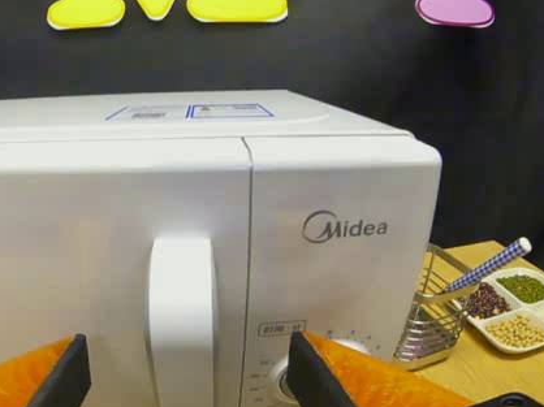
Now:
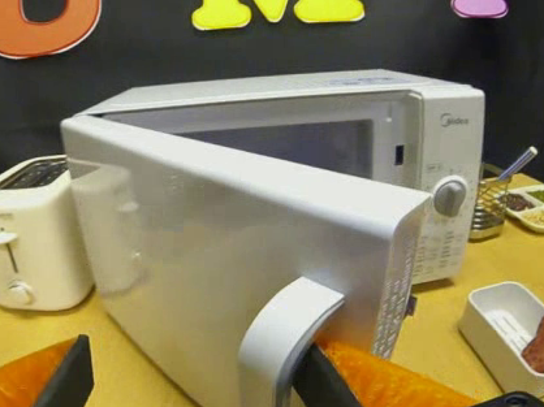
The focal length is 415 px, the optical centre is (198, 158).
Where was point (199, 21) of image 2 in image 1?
[56, 17]
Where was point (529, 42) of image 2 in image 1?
[517, 67]
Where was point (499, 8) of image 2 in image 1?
[481, 15]
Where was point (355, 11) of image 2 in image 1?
[275, 7]
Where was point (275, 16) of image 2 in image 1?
[158, 11]
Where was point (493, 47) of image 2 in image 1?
[473, 73]
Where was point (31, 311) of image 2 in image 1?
out of view
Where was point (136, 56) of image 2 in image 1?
out of view
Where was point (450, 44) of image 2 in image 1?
[409, 62]
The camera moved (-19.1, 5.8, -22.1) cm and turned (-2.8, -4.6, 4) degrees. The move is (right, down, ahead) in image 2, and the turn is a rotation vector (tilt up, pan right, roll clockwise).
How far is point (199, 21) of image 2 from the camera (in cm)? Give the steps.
Same point in image 1: (56, 17)
Lens distortion: too large to triangulate
Estimated depth ≈ 80.0 cm
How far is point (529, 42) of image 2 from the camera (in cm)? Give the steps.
Same point in image 1: (517, 67)
Lens distortion: too large to triangulate
Estimated depth ≈ 76.1 cm
